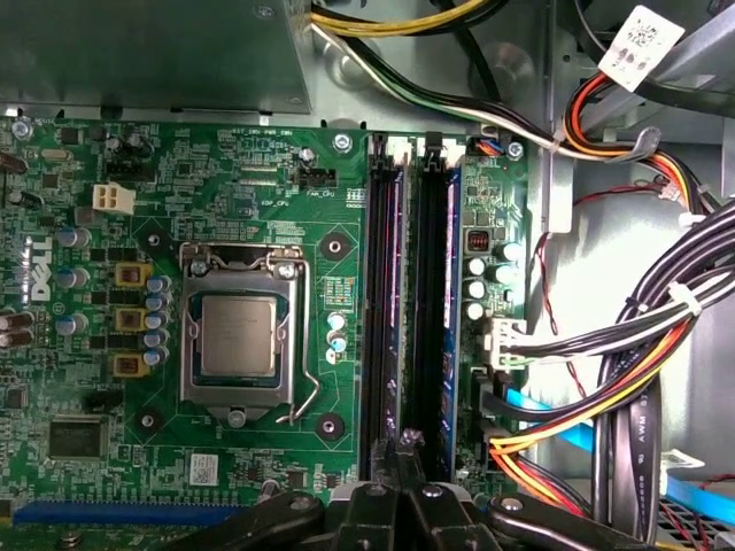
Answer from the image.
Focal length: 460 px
Prompt: Give me the depth of the green motherboard at (230,184). In inches, please.
Response: 7 inches

Prompt: What's the camera's distance to the spot at pixel (463,63)? In inches, please.
Response: 8 inches

Prompt: Check: the processor socket at (234,333) nearer than 11 inches to camera? (yes/no)
Response: yes

Prompt: Say the depth of the spot at pixel (233,465). In inches, please.
Response: 7 inches

Prompt: For the spot at pixel (579,282) and the spot at pixel (239,68), how much farther from the camera is the first? In inches, please.
Response: 2 inches

Prompt: The spot at pixel (402,164) — depth? In inches, please.
Response: 7 inches

Prompt: So how far is the processor socket at (234,333) from the spot at pixel (402,164)? In inches, please.
Response: 4 inches

Prompt: What's the range from the camera to the spot at pixel (338,502)? In inches, please.
Response: 4 inches

